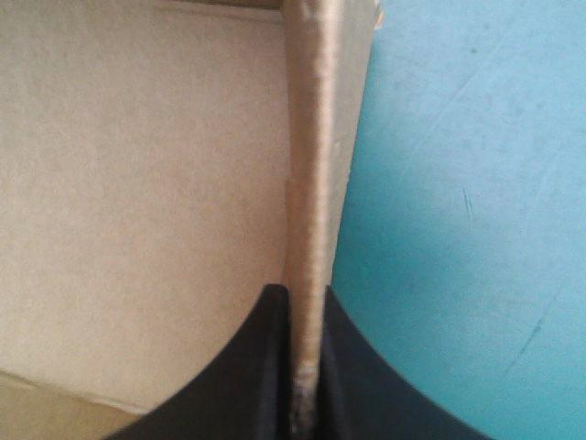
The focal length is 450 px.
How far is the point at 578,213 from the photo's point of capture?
0.547 feet

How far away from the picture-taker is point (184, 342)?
193mm

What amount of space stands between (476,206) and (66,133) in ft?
0.554

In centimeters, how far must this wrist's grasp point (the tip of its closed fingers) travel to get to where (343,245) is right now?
6.6

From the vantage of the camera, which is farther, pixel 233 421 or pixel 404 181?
pixel 404 181

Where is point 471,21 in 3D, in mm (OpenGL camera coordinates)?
(66, 65, -167)

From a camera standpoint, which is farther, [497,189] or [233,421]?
[497,189]

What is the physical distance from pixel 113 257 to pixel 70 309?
33mm

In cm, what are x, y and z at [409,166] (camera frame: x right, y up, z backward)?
(4.6, 1.3, -17.6)

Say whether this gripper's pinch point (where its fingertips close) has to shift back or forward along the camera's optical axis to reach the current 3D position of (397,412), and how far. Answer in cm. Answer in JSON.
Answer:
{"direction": "back", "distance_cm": 5.6}

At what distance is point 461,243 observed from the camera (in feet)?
0.575

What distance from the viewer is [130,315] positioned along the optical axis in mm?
197

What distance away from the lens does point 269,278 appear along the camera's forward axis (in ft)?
0.599

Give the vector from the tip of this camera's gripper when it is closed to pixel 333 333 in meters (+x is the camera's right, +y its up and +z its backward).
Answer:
(0.007, 0.005, 0.030)

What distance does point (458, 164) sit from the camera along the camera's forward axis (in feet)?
0.567

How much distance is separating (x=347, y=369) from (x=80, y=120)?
0.524ft

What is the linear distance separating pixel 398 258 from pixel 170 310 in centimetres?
9.8

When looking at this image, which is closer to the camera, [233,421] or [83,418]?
[233,421]

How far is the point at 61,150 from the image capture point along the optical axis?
19.3 centimetres

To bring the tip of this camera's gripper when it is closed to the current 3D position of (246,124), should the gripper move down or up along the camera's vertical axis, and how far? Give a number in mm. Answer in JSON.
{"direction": "up", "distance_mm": 61}

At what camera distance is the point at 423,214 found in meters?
0.177

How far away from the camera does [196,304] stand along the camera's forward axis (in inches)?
7.49

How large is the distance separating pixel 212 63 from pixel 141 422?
141 millimetres

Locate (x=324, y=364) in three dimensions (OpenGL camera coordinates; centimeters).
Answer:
(0.6, -3.0, -8.3)

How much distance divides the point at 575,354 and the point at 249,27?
0.174 m
